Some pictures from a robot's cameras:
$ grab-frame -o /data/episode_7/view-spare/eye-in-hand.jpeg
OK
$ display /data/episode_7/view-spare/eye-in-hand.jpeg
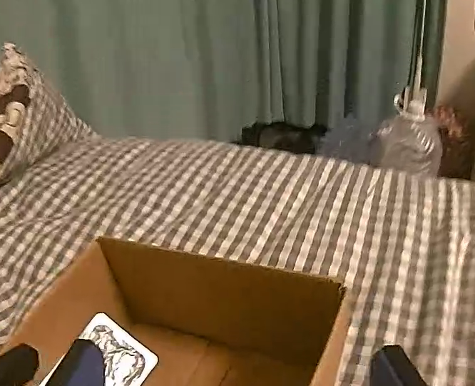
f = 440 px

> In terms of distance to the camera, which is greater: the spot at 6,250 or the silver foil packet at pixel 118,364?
The spot at 6,250.
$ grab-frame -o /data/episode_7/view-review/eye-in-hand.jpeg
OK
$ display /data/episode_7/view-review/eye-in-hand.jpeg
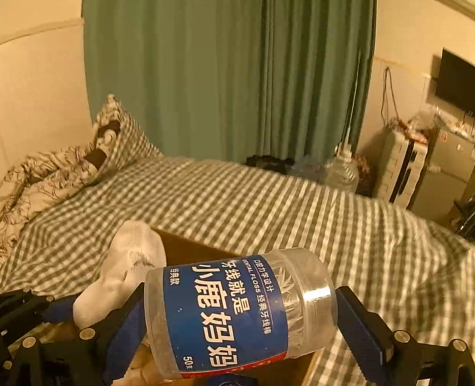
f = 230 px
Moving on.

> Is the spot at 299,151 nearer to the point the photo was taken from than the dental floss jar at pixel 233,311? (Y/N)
N.
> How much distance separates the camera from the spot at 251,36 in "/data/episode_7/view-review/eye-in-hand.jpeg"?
1.623 m.
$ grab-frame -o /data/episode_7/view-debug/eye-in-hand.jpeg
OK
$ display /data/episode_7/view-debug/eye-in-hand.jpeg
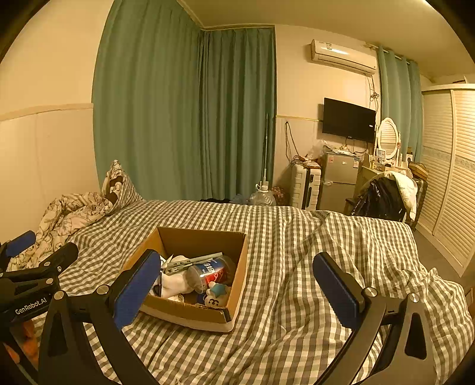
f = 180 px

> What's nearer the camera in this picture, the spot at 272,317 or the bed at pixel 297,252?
The spot at 272,317.
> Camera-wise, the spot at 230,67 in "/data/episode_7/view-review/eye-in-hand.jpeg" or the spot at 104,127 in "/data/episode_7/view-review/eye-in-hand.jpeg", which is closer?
The spot at 104,127 in "/data/episode_7/view-review/eye-in-hand.jpeg".
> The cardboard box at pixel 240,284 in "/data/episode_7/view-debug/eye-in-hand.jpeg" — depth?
0.302 m.
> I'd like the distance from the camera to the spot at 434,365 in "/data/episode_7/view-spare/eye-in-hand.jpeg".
0.322 m.
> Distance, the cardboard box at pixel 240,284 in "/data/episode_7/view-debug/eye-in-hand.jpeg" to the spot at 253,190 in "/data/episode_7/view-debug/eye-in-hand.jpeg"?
2.163 m.
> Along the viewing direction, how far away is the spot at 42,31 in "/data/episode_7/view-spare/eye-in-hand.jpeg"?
1.008 m.
